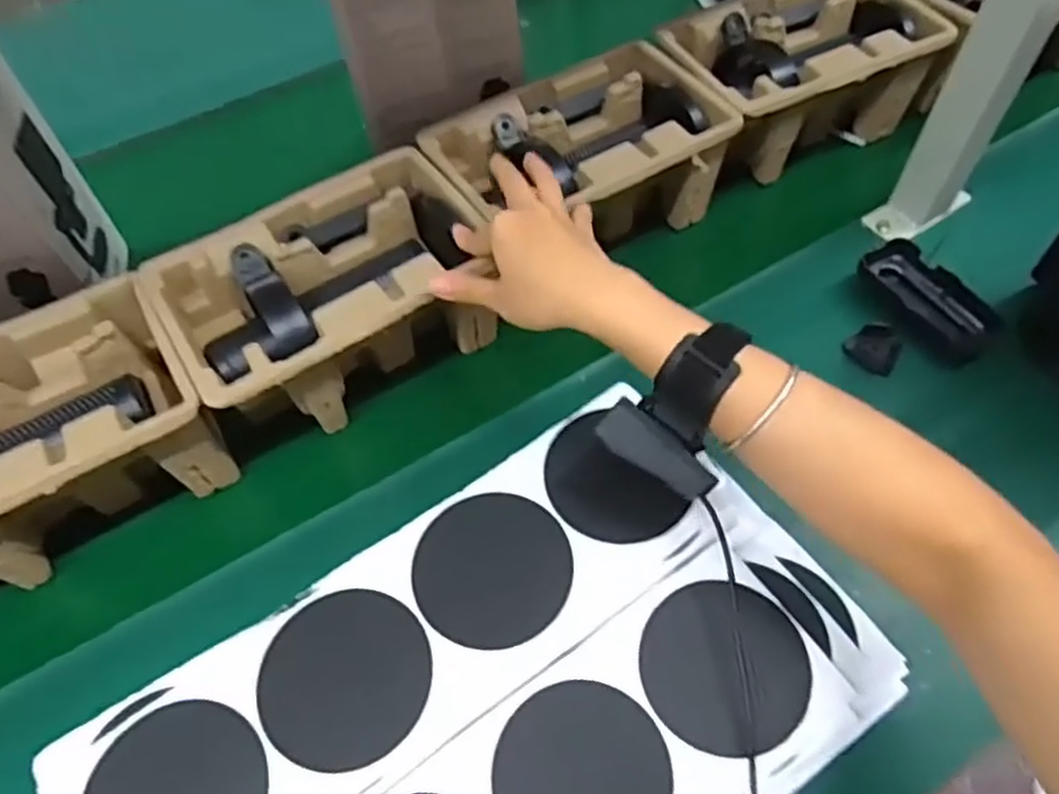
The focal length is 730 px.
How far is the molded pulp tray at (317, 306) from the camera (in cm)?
54.8
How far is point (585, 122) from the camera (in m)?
0.562
